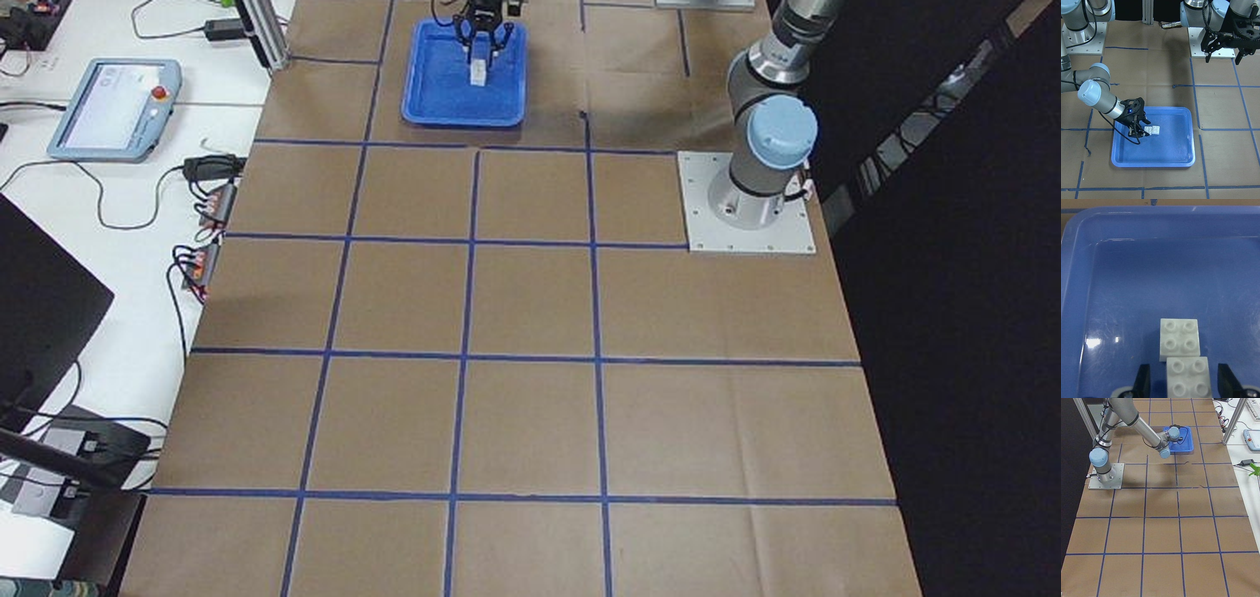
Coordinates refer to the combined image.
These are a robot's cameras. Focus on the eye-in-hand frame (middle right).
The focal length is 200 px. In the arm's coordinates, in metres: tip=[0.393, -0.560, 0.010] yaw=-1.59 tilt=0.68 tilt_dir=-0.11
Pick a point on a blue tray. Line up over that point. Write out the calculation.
Blue tray: at (1069, 242)
Going straight down, the gripper lands at: (1184, 376)
Gap right in the picture ≈ -0.112 m
Gap up in the picture ≈ 0.123 m
Picture right, in the arm's axes = (cos(yaw), sin(yaw)) = (cos(-1.59), sin(-1.59)) = (-0.019, -1.000)
Picture up, in the arm's axes = (-sin(yaw), cos(yaw)) = (1.000, -0.019)
Move = gap right * picture right + gap up * picture up = -0.112 * (-0.019, -1.000) + 0.123 * (1.000, -0.019) = (0.125, 0.110) m
New position = tip + move = (0.393, -0.560) + (0.125, 0.110) = (0.518, -0.450) m
Distance to move = sqrt(0.125^2 + 0.110^2) = 0.167 m
Lined up already (within 0.02 m)? 0.167 >= 0.02, so no
